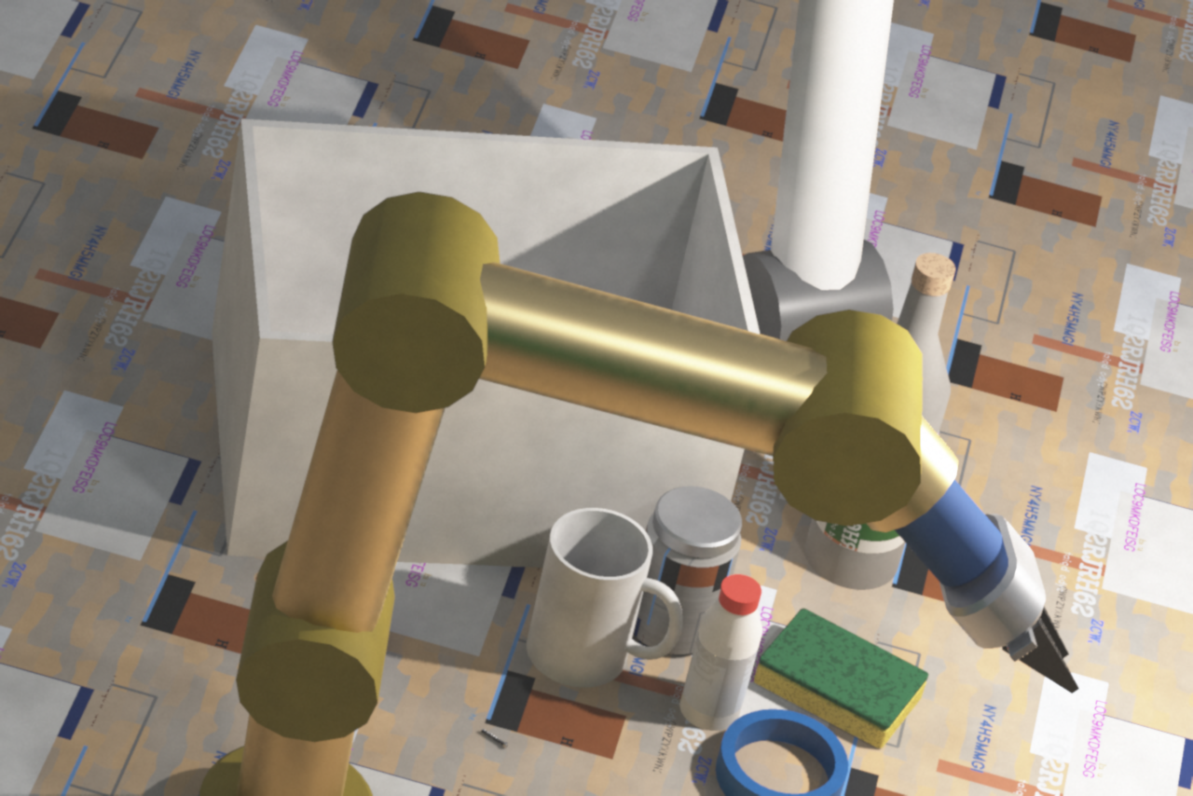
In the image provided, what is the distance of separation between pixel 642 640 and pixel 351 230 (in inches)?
16.29

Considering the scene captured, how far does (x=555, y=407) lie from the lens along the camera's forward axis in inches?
117.10

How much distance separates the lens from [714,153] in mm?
3155

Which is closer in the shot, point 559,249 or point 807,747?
point 807,747

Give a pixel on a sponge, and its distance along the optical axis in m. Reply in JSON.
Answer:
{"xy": [841, 678], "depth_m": 3.009}

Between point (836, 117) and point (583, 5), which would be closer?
point (836, 117)

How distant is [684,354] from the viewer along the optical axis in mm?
2512

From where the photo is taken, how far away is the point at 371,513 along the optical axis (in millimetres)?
2577

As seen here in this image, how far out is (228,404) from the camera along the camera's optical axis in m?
3.078

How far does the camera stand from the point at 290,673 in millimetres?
2654

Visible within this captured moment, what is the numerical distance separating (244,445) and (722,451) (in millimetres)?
364

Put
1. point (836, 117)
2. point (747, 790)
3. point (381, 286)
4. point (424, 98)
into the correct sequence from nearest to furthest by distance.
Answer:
point (381, 286), point (747, 790), point (836, 117), point (424, 98)

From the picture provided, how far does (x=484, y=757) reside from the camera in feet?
9.586

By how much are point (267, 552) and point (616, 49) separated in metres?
0.772

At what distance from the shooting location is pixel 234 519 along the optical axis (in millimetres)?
3012

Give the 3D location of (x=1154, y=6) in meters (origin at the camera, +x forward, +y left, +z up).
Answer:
(3.819, -0.536, 0.377)

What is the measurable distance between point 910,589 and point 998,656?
0.303 ft

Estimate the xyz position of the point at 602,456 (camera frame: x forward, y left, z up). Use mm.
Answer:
(3013, -5, -44)
